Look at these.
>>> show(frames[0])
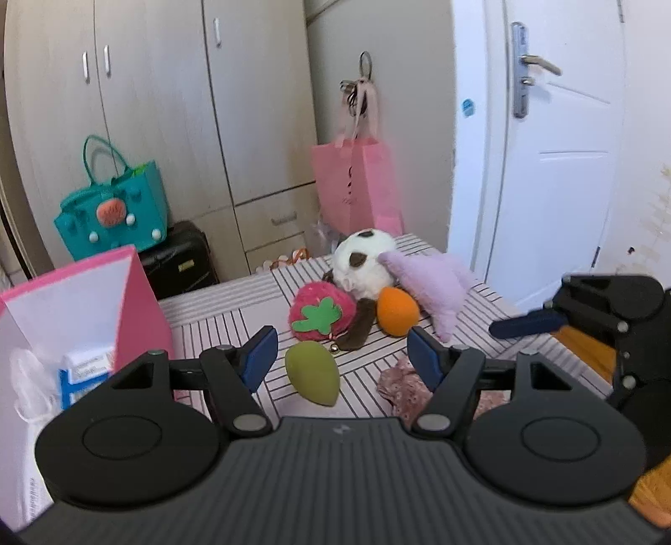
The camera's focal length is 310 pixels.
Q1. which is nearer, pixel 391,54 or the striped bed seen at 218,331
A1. striped bed seen at 218,331

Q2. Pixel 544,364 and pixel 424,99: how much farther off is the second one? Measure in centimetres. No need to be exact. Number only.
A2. 48

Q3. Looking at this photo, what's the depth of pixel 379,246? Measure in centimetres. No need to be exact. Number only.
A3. 32

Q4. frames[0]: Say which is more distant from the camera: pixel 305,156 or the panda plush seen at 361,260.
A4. pixel 305,156

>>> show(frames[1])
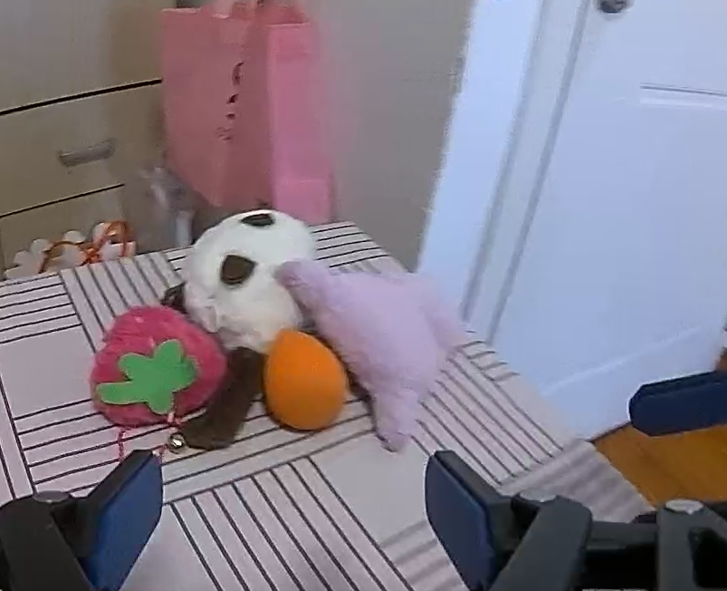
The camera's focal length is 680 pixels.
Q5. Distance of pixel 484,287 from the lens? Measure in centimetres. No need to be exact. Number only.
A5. 80

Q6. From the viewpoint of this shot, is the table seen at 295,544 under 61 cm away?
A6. yes

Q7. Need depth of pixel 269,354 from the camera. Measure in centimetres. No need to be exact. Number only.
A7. 33

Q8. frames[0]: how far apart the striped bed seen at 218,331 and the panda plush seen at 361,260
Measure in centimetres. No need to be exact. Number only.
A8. 17

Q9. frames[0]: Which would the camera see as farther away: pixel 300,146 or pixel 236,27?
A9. pixel 300,146

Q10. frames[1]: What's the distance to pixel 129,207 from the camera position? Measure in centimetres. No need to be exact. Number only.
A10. 116

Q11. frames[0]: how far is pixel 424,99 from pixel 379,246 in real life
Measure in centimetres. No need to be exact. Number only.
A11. 42

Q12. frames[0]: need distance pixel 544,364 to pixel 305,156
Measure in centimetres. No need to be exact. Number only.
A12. 110

